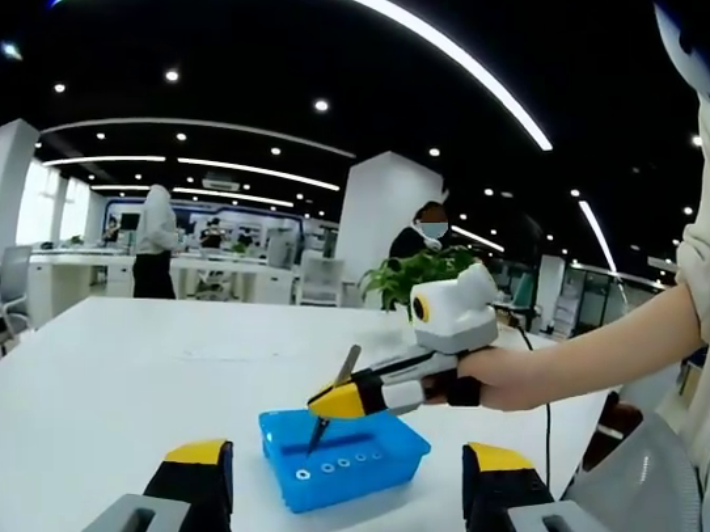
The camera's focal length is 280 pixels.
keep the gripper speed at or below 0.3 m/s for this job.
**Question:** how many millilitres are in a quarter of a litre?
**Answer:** 250 millilitres

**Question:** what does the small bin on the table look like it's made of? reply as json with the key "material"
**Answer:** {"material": "plastic"}

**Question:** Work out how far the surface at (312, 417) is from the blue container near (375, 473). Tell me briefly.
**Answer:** About 11.0 cm, straight-line.

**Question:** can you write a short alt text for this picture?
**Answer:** a person uses a hand-held gripper at a white table in a busy open office.

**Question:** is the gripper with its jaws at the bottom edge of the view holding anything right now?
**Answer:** no, nothing between its jaws

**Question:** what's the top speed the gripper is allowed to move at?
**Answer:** the gripper can move at up to 0.3 m/s.

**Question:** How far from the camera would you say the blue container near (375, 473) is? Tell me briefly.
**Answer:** 21.4 cm or so.

